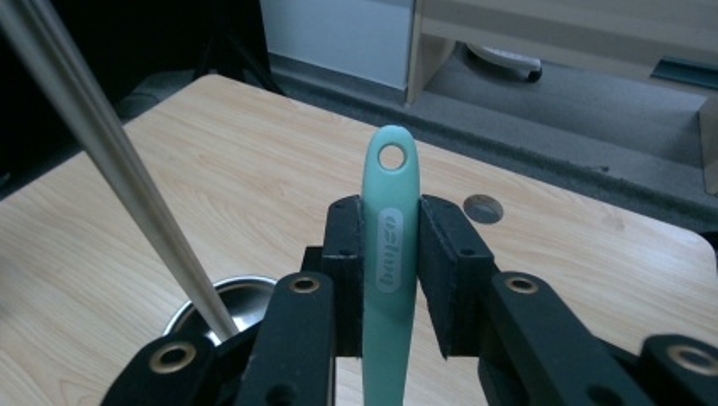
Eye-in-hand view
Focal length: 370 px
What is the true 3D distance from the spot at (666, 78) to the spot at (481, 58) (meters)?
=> 0.951m.
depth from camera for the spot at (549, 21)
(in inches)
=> 46.9in.
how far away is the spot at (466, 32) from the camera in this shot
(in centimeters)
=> 135.2cm.
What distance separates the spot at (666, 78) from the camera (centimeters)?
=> 113.2cm.
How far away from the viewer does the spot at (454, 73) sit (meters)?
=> 1.852m.
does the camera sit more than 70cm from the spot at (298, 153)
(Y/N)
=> N.
